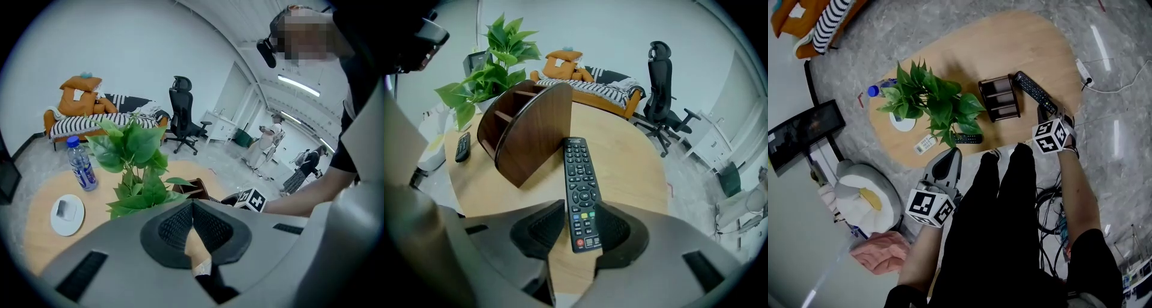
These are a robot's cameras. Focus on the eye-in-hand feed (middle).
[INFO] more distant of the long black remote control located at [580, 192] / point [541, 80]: point [541, 80]
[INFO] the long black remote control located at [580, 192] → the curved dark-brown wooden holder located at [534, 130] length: 104 millimeters
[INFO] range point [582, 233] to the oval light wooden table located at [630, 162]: 170 millimeters
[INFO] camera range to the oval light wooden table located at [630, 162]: 188 millimeters
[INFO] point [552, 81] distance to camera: 1154 millimeters
